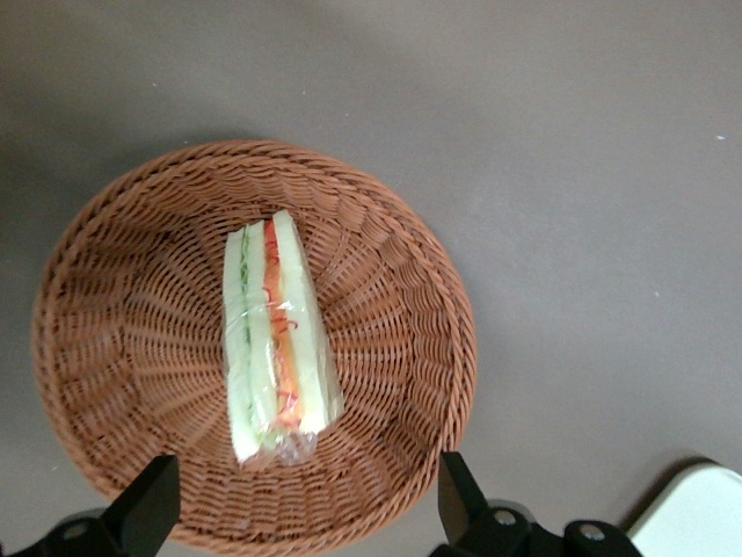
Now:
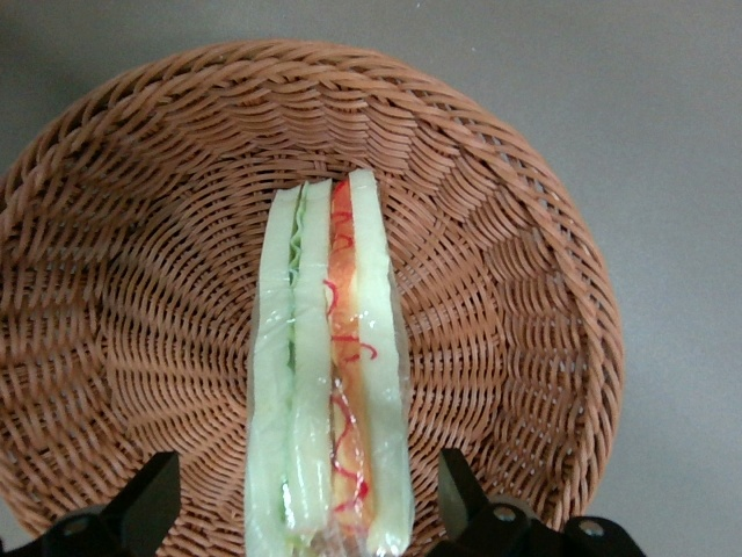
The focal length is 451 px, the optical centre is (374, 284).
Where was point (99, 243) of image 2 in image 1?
[115, 288]
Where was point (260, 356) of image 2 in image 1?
[228, 338]
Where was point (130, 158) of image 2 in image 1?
[128, 229]
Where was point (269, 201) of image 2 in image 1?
[225, 241]
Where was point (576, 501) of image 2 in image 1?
[461, 407]
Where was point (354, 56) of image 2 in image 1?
[258, 145]
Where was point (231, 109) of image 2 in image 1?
[188, 188]
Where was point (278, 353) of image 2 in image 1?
[238, 334]
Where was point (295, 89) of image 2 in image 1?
[226, 170]
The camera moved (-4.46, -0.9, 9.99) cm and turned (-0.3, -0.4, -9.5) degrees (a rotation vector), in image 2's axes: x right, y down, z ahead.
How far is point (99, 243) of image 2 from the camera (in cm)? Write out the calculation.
Match in image 1: (115, 288)
Lens distortion: small
Corrected for the turn = (115, 288) rotated by (0.3, 0.4, 9.5) degrees = (122, 243)
Parallax in x = 122 - 99 = 23 px
Pixels from centre = 122 - 374 = -252 px
Depth = (focal length · move right - pixels from centre · move ahead) / parallax = (451 · (-4.46) - (-252) · 9.99) / 23 = (-2011.46 - (-2517.48)) / 23 = 506.02 / 23 = 22.0 cm
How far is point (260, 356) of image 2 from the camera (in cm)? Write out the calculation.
Match in image 1: (228, 338)
Lens distortion: small
Corrected for the turn = (228, 338) rotated by (0.3, 0.4, 9.5) degrees = (225, 311)
Parallax in y = 311 - 356 = -45 px
Pixels from centre = 311 - 284 = 27 px
Depth = (focal length · move down - pixels from centre · move ahead) / parallax = (451 · (-0.9) - 27 · 9.99) / (-45) = (-405.9 - 269.73) / (-45) = -675.63 / (-45) = 15.0 cm
